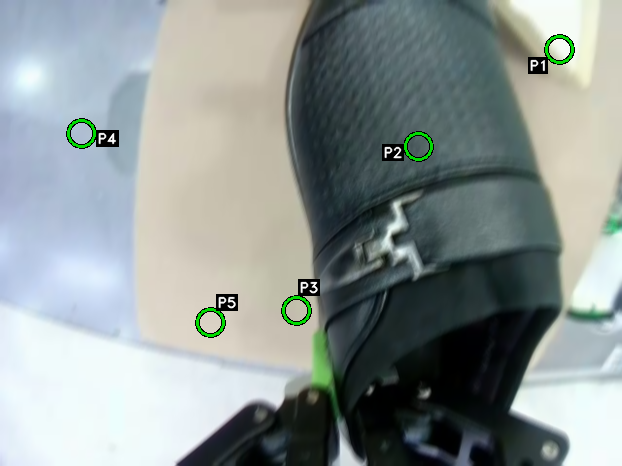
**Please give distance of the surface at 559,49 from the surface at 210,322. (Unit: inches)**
20.8

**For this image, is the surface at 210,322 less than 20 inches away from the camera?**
yes

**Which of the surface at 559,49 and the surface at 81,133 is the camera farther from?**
surface at 81,133

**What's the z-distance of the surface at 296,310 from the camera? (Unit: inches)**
15.8

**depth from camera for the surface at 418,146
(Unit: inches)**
3.9

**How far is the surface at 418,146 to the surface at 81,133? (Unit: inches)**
54.5

